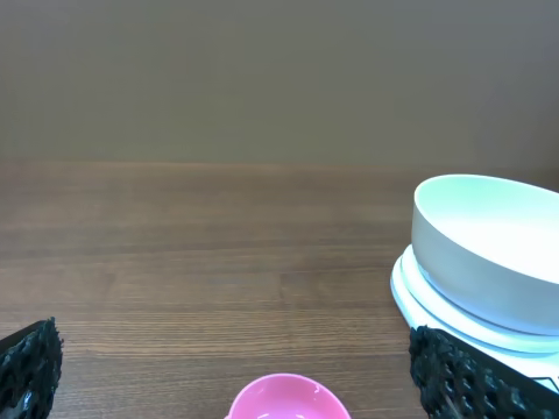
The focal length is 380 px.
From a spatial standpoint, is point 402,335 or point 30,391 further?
point 402,335

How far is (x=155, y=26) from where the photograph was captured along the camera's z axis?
0.496 m

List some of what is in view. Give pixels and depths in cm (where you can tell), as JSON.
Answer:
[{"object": "white scale", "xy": [478, 332], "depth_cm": 30.0}, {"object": "small pink scoop", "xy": [288, 399], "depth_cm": 24.3}, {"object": "white bowl", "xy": [515, 267]}]

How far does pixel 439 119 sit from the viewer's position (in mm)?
637

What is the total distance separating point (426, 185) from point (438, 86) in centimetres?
32.1

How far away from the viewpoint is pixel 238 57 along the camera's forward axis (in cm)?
53.6

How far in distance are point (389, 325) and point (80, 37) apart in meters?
0.516

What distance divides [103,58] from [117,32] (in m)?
0.042

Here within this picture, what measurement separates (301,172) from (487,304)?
0.366 metres

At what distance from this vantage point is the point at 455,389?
0.278 feet

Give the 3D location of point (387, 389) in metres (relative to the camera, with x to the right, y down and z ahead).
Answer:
(0.078, 0.132, 0.284)

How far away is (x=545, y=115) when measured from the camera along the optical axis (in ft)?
2.184

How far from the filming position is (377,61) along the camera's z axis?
0.572m

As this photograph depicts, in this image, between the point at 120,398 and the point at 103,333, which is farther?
the point at 103,333

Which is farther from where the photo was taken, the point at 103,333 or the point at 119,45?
the point at 119,45

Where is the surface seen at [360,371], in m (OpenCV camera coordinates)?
(0.061, 0.124, 0.294)

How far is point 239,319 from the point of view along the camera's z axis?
32.6 cm

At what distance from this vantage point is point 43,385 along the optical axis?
83 millimetres
